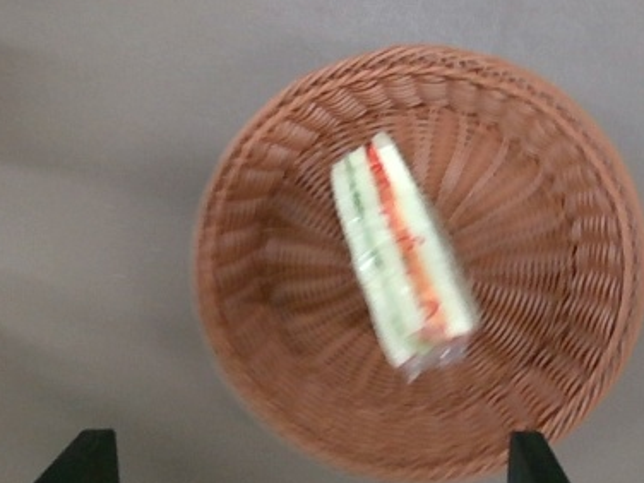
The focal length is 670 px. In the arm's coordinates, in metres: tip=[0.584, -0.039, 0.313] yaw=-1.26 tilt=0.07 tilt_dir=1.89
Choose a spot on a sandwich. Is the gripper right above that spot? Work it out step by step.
Sandwich: at (403, 259)
Going straight down, the gripper lands at: (371, 251)
Offset right in the picture ≈ 0.019 m
Offset up in the picture ≈ -0.003 m
Picture right, in the arm's axes = (cos(yaw), sin(yaw)) = (cos(-1.26), sin(-1.26)) = (0.306, -0.952)
Picture up, in the arm's axes = (-sin(yaw), cos(yaw)) = (0.952, 0.306)
Move = offset right * picture right + offset up * picture up = 0.019 * (0.306, -0.952) + (-0.003) * (0.952, 0.306) = (0.003, -0.019) m
New position = tip + move = (0.584, -0.039) + (0.003, -0.019) = (0.587, -0.058) m
Distance to move = sqrt(0.003^2 + (-0.019)^2) = 0.019 m
Lined up (within 0.02 m)? 0.019 < 0.02, so yes
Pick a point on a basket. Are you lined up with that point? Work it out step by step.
Basket: at (245, 238)
Going straight down, the gripper lands at: (371, 251)
Offset right in the picture ≈ -0.091 m
Offset up in the picture ≈ -0.004 m
Picture right, in the arm's axes = (cos(yaw), sin(yaw)) = (cos(-1.26), sin(-1.26)) = (0.306, -0.952)
Picture up, in the arm's axes = (-sin(yaw), cos(yaw)) = (0.952, 0.306)
Move = offset right * picture right + offset up * picture up = -0.091 * (0.306, -0.952) + (-0.004) * (0.952, 0.306) = (-0.032, 0.085) m
New position = tip + move = (0.584, -0.039) + (-0.032, 0.085) = (0.552, 0.046) m
Distance to move = sqrt((-0.032)^2 + 0.085^2) = 0.091 m
Lined up (within 0.02 m)? 0.091 >= 0.02, so no
